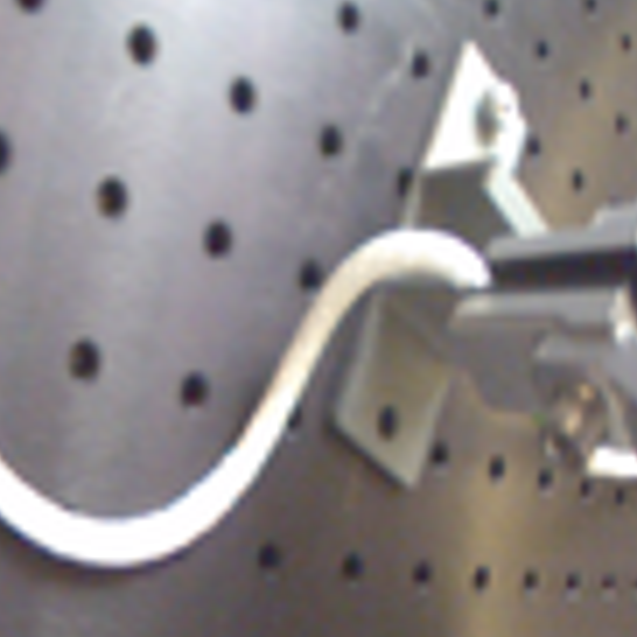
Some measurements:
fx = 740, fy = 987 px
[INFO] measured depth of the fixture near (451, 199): 17.9 cm
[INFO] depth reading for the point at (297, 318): 16.8 cm
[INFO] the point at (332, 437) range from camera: 17.4 cm
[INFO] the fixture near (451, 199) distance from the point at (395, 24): 3.8 cm
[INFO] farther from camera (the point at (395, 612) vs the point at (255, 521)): the point at (395, 612)
